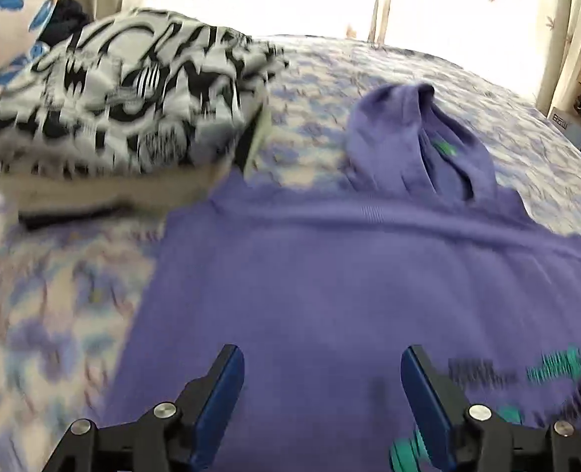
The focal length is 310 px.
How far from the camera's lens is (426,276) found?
0.653 ft

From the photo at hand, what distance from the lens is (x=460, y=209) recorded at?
0.26m

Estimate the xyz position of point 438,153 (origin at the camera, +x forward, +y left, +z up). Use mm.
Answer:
(367, -193, 114)

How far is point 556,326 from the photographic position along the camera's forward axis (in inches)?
6.67

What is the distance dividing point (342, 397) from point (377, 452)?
0.117 ft

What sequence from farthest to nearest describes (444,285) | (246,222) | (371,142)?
(371,142), (246,222), (444,285)

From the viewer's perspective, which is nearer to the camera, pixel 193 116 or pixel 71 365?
pixel 71 365

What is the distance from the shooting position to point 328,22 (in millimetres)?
1018

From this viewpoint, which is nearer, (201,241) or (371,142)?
(201,241)

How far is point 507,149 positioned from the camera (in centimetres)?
44.8

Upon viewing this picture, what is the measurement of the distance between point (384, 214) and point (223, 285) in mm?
133

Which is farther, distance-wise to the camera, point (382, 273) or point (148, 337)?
point (382, 273)

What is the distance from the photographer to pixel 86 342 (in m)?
0.17

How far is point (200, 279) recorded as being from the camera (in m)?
0.20

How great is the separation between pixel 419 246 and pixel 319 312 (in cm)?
9.4

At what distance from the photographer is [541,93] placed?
85.5cm

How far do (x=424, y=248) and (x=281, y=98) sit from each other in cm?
36.7

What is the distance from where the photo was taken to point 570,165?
17.76 inches

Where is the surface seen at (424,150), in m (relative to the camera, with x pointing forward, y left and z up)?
(0.312, -0.145, 0.098)

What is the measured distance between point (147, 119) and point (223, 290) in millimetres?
172

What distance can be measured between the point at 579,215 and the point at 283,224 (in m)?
0.49

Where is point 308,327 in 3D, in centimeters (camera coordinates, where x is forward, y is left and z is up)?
(17.7, -1.0, -5.4)

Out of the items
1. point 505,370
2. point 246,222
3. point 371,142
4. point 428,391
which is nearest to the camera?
point 428,391
